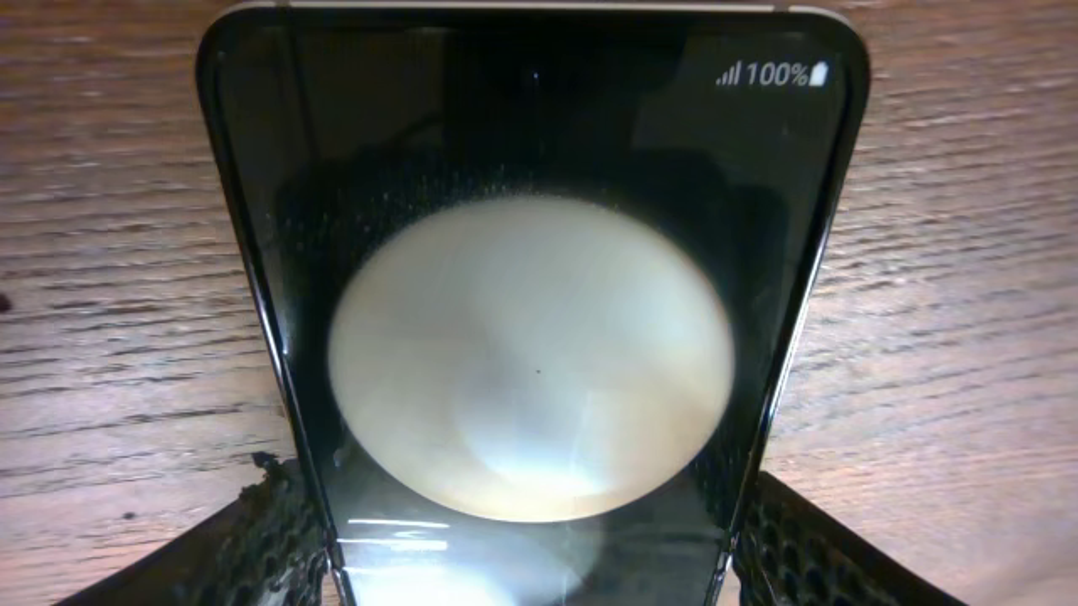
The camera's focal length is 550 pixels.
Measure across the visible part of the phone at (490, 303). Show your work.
Physical size: about 7.3 cm
Edges: (256, 303), (802, 303)
Apparent size = 802 - 256 = 546 px
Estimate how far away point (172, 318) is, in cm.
7.9
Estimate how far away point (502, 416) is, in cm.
7.8
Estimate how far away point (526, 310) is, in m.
0.071
